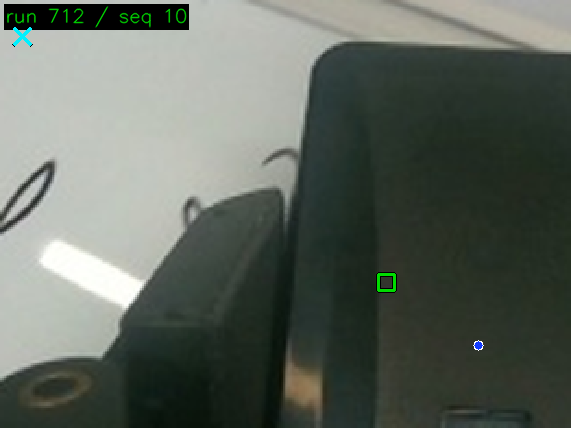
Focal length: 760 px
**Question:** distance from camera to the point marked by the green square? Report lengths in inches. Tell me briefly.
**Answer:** 3.3 inches from the camera.

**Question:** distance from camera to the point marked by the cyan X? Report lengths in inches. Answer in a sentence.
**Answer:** It's 6.2 inches away.

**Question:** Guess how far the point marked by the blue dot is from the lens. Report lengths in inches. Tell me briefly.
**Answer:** About 3.0 inches from the camera.

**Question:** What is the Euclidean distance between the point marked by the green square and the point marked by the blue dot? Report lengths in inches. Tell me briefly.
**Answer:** approx 0.5 inches

